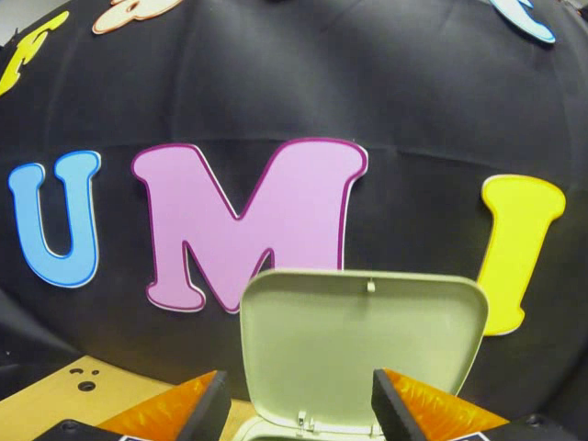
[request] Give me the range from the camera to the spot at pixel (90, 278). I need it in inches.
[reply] Approximately 19.0in
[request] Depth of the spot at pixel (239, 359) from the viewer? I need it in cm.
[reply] Approximately 48.9cm
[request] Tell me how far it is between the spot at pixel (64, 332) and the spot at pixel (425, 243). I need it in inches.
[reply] Approximately 36.5in
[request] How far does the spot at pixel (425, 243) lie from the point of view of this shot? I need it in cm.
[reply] Approximately 38.3cm
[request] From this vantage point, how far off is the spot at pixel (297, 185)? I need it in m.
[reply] Approximately 0.395m
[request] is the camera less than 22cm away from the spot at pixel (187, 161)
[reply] No
